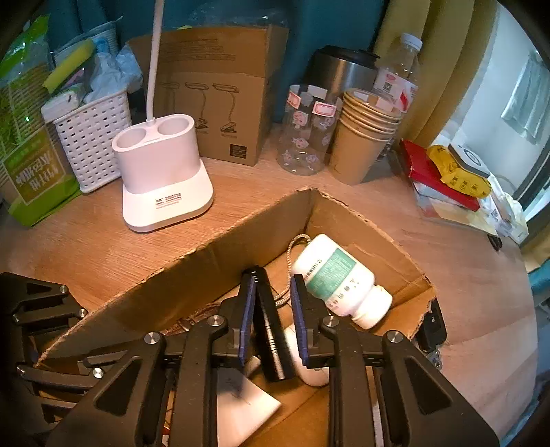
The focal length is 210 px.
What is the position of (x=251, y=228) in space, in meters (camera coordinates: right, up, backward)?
(-0.013, -0.002, -0.135)

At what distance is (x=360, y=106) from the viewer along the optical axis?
0.18 metres

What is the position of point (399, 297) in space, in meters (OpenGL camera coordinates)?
(0.102, -0.057, -0.139)

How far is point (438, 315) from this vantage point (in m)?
0.15

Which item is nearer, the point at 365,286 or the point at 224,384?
the point at 224,384

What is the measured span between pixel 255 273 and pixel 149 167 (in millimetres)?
149

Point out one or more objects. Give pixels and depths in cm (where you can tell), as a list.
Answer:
- grey cord [288,261]
- white pill bottle [339,279]: 13.6 cm
- white block [248,406]: 9.1 cm

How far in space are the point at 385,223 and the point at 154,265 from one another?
0.853ft

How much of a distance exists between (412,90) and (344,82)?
0.330 feet

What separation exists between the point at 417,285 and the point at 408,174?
224 millimetres

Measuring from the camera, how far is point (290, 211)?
156 mm

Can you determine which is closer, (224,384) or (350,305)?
(224,384)

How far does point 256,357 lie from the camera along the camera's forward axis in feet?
0.40

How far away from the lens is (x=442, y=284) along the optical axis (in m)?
0.19

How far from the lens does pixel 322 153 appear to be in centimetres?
24.4

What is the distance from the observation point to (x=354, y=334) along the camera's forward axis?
6.9cm

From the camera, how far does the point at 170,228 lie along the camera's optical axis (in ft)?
0.64

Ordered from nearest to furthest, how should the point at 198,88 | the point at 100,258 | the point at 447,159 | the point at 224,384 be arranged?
the point at 224,384, the point at 100,258, the point at 198,88, the point at 447,159
